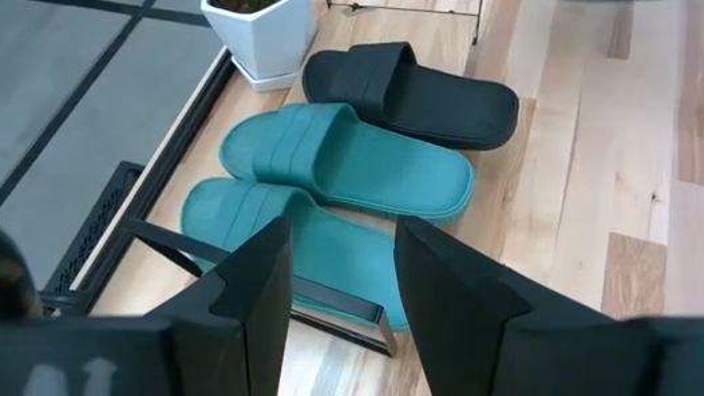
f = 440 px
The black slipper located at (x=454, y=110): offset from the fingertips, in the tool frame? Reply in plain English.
The hand-frame displacement from the fingertips to the black slipper located at (x=454, y=110) is 5.5 inches to the right, 1.9 inches down and 13.2 inches forward.
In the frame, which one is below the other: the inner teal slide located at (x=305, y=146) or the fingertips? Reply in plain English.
The fingertips appear below the inner teal slide located at (x=305, y=146) in the frame.
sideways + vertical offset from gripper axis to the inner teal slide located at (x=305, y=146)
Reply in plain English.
Move 0.5 inches to the left and 3.2 inches down.
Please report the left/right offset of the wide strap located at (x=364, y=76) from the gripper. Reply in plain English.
Approximately 1.9 inches to the right.
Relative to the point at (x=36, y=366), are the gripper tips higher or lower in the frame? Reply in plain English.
The gripper tips are higher in the frame.
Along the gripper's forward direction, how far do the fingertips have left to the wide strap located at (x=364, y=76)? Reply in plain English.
Still 14.2 inches.
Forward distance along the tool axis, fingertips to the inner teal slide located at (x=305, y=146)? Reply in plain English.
It's 12.6 inches.
